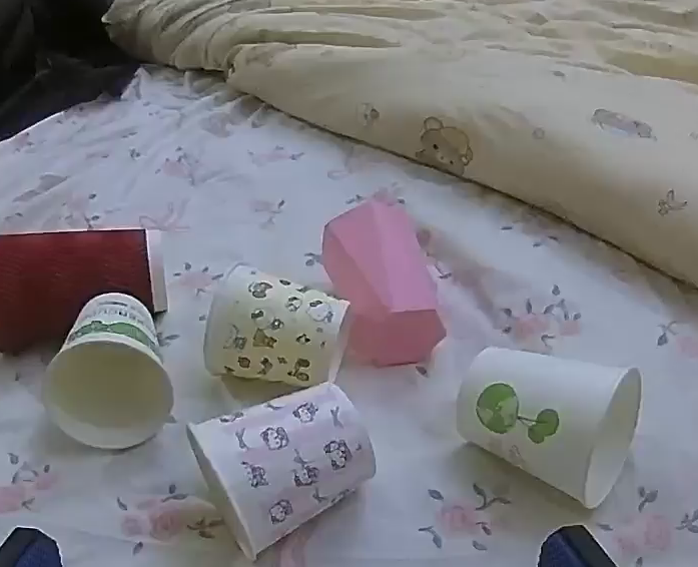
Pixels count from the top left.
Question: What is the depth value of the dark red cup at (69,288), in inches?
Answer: around 14.6 in

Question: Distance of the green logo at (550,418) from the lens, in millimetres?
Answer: around 265 mm

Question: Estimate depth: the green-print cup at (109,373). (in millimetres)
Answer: around 304 mm

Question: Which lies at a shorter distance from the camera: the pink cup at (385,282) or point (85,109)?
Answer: the pink cup at (385,282)

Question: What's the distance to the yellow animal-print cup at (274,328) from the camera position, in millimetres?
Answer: around 329 mm

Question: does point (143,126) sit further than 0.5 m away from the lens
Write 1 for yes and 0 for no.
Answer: 1

